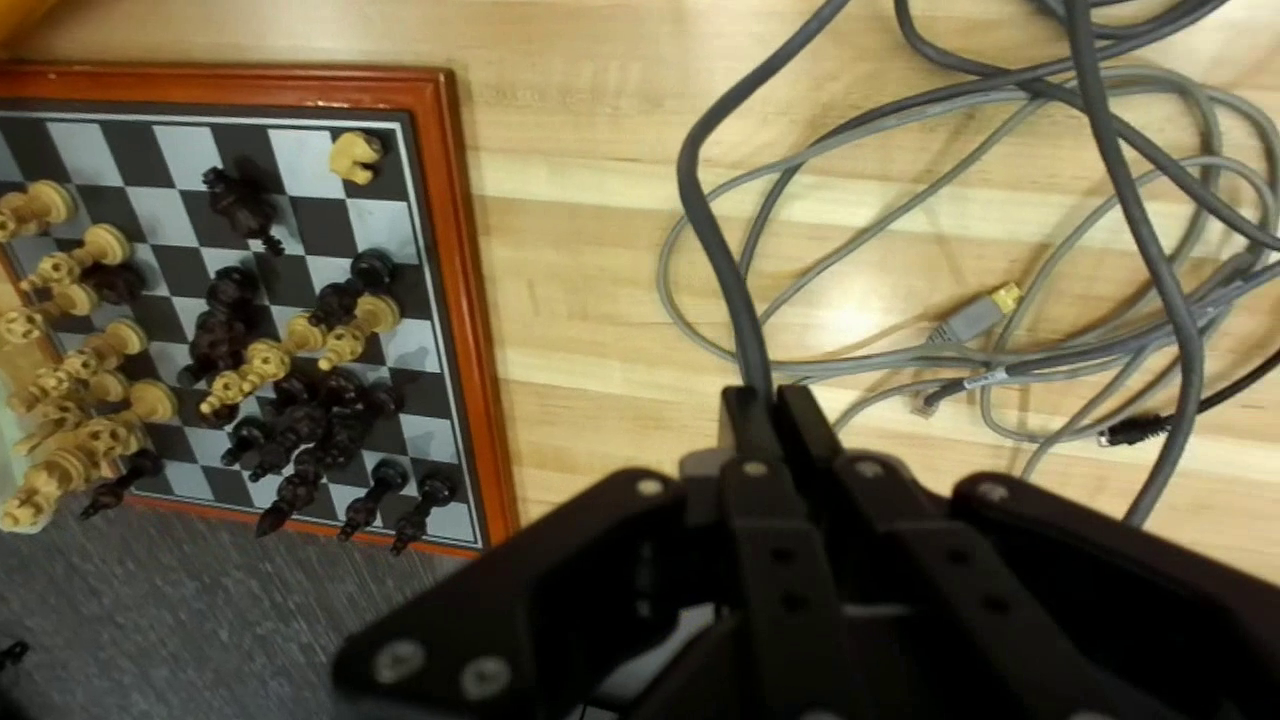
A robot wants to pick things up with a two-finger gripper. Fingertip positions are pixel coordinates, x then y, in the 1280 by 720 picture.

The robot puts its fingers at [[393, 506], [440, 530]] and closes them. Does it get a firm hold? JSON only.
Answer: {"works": true}

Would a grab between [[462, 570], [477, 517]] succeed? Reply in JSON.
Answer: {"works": false, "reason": "misses"}

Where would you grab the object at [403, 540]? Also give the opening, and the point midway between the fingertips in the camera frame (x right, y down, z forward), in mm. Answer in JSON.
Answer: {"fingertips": [[398, 498], [436, 537]], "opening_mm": 39, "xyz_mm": [-152, 108, 501]}

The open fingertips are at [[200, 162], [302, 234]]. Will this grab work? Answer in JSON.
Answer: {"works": true}

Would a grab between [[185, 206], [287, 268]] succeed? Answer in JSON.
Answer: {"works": false, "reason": "misses"}

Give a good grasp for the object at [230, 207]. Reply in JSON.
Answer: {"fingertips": [[204, 205], [300, 200]]}

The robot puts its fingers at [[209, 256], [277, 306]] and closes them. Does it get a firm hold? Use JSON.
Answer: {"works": true}

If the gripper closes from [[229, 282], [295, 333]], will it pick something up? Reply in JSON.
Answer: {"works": false, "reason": "finger_hits_object"}

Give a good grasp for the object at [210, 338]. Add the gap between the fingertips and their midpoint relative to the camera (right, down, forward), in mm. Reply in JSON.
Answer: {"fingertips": [[200, 284], [267, 320]], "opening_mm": 47, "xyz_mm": [-263, -37, 474]}

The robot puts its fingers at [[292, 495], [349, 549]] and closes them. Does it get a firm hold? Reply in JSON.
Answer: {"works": false, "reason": "misses"}

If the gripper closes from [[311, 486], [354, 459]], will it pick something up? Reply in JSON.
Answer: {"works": false, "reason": "misses"}

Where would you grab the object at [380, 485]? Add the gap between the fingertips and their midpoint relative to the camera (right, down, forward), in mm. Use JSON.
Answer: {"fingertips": [[332, 477], [402, 530]], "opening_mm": 59, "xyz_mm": [-188, 99, 505]}

